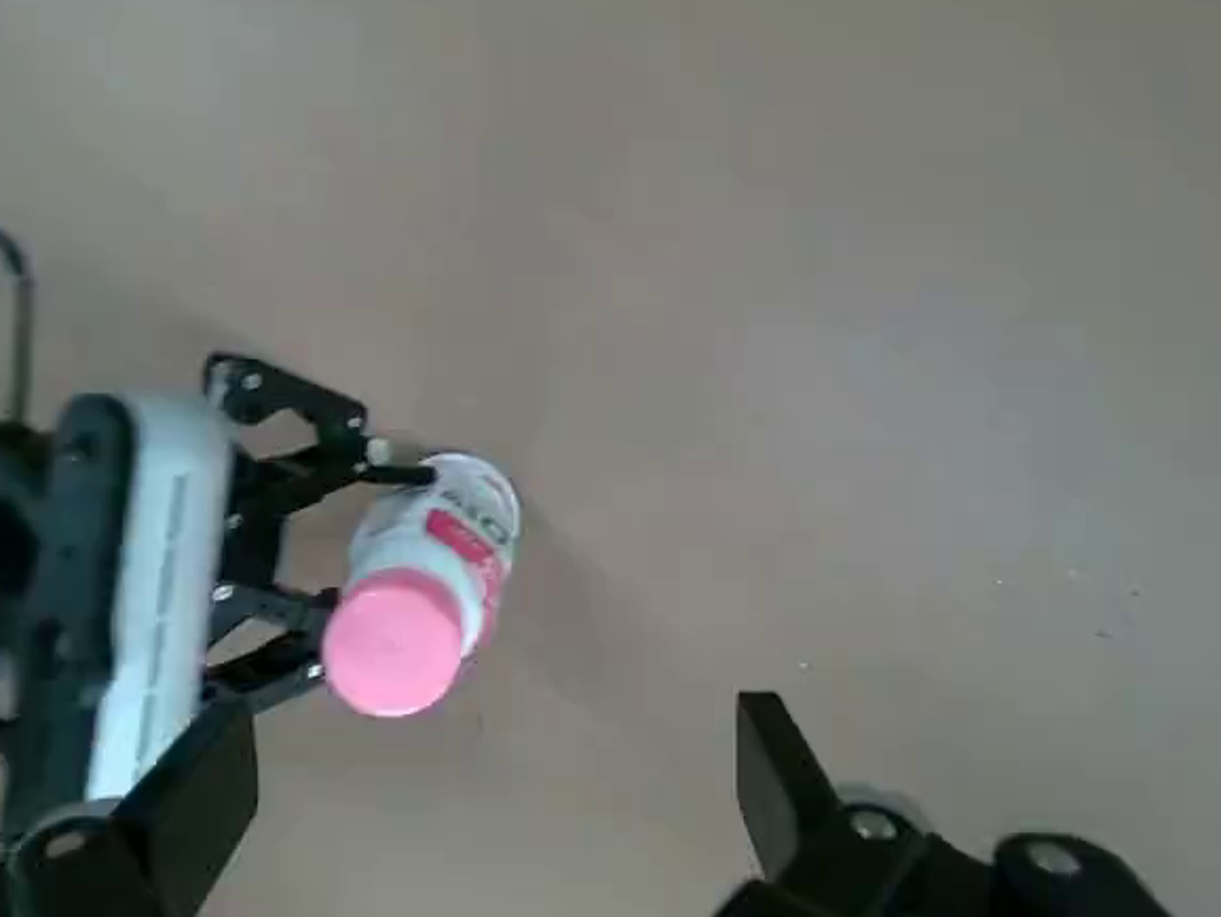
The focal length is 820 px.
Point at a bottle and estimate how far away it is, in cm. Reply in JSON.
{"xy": [434, 548], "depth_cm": 26.0}
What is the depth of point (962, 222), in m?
0.42
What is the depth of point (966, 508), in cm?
43.2
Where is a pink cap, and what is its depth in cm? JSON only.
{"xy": [391, 632], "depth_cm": 22.6}
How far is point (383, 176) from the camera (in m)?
0.41
